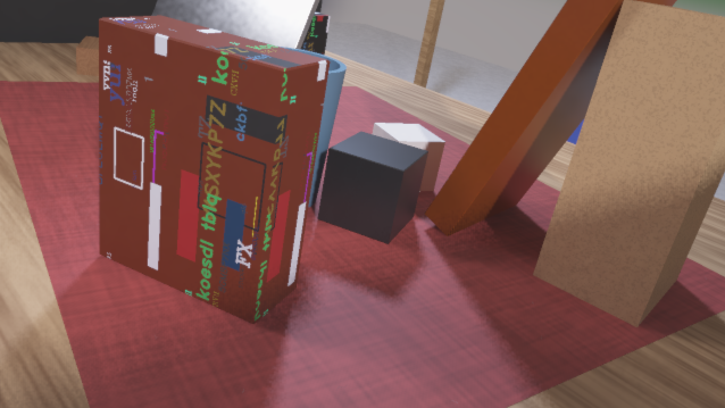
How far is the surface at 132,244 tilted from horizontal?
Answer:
90 deg.
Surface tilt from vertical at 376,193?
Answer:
0 deg.
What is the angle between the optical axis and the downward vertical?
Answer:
66 deg.
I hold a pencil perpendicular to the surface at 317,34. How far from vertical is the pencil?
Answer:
90 deg.
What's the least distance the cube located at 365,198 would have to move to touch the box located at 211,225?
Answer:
77 millimeters.
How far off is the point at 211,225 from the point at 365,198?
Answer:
119 millimeters.
